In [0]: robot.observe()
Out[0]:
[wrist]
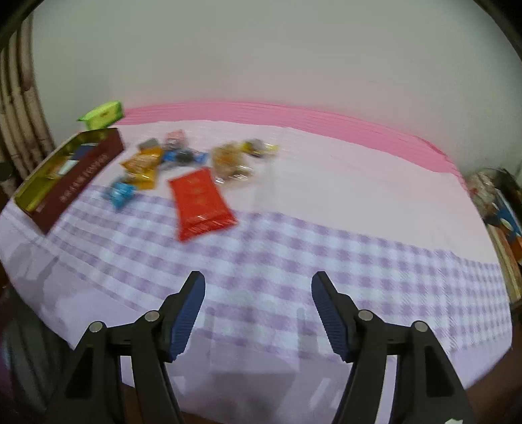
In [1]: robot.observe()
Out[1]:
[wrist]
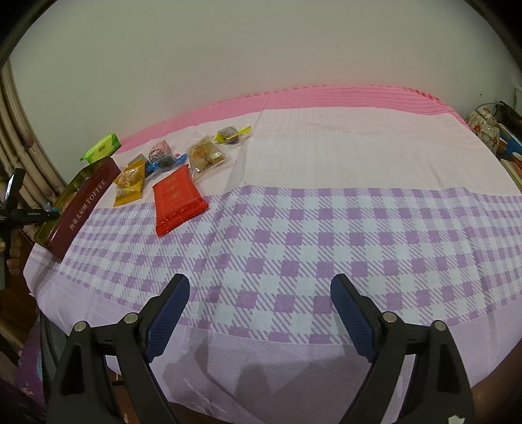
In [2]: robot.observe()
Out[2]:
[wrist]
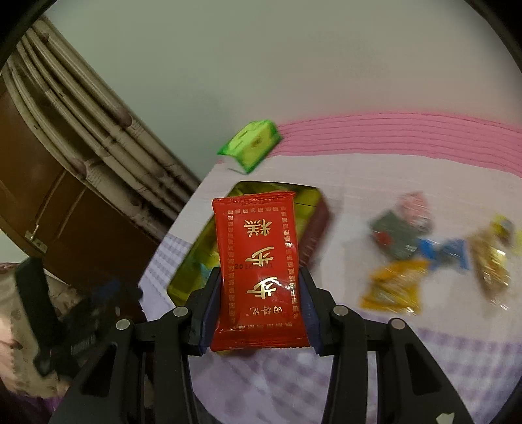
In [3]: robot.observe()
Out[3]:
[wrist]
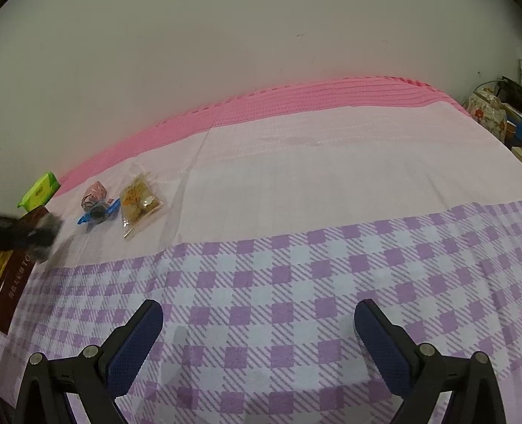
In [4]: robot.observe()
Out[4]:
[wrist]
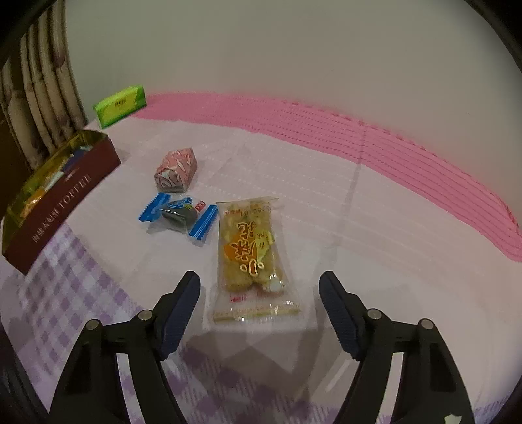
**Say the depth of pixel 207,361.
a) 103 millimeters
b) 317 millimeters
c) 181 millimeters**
a) 103 millimeters

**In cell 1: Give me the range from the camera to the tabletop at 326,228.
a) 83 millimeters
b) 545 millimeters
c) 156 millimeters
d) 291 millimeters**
c) 156 millimeters

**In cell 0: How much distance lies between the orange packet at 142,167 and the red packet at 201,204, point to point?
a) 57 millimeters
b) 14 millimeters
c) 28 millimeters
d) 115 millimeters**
d) 115 millimeters

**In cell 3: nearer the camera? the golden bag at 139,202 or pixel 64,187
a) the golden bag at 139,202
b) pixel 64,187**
a) the golden bag at 139,202

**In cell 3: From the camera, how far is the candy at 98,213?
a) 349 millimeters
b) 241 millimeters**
b) 241 millimeters

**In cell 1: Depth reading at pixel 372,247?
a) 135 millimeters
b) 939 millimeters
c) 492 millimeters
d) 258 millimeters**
a) 135 millimeters

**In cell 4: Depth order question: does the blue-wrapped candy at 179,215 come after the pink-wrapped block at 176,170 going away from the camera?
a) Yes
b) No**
b) No

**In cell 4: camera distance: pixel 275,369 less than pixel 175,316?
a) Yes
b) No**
b) No

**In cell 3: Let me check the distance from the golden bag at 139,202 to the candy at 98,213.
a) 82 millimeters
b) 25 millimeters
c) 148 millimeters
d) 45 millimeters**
a) 82 millimeters

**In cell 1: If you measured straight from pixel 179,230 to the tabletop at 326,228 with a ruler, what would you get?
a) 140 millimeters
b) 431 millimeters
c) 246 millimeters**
a) 140 millimeters

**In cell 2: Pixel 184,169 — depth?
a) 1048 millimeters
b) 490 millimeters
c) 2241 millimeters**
a) 1048 millimeters

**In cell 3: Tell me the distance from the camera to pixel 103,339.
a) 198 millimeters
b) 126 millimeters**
b) 126 millimeters

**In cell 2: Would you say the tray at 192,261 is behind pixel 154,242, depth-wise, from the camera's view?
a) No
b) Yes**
a) No

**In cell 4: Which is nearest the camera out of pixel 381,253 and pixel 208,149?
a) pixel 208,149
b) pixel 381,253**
b) pixel 381,253

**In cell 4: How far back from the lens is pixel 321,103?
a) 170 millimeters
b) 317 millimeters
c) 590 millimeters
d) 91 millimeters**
b) 317 millimeters

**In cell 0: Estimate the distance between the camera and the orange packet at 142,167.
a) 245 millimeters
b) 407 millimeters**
a) 245 millimeters

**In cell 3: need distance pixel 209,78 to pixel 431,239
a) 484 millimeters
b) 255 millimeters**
a) 484 millimeters

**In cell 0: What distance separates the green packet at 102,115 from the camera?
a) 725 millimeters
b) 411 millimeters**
b) 411 millimeters

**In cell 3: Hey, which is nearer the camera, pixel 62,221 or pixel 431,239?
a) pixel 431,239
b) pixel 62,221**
a) pixel 431,239

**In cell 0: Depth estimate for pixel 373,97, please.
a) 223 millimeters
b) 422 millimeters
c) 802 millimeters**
b) 422 millimeters

